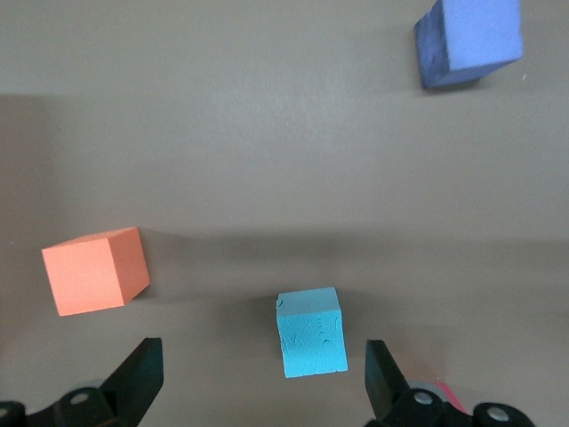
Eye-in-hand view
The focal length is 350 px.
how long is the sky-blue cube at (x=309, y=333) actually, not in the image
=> 8.0 centimeters
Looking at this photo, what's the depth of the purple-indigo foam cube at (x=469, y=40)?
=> 27.1 centimeters
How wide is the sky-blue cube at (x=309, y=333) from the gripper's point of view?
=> 5.6 centimeters
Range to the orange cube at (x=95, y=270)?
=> 29.8 centimeters
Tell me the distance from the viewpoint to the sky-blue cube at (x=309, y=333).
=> 30.4 centimeters
